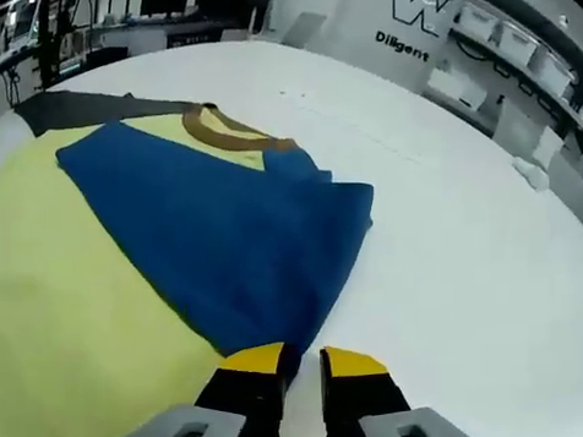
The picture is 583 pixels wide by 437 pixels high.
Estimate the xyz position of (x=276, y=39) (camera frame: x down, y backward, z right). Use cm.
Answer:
(-168.5, -201.2, -15.0)

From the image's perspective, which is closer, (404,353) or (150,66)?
(404,353)

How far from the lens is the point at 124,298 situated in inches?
4.54

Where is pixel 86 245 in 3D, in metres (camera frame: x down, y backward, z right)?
(0.016, -0.129, -0.134)

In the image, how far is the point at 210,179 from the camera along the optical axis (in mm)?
192

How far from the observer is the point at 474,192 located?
31.0cm

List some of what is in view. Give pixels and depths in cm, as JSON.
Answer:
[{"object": "white counter", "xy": [477, 265], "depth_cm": 20.1}]

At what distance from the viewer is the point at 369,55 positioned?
2039 millimetres

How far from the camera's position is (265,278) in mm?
140

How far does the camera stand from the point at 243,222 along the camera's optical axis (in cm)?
16.7

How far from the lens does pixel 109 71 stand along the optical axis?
392mm

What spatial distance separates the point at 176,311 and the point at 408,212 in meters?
0.21

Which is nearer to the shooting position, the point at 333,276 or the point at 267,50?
the point at 333,276

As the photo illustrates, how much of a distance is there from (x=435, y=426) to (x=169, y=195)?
0.19 m

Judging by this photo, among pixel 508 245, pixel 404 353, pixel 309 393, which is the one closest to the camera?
pixel 309 393

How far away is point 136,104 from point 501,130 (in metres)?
1.81

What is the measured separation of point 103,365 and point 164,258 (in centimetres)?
7.2

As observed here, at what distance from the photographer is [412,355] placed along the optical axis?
0.13m
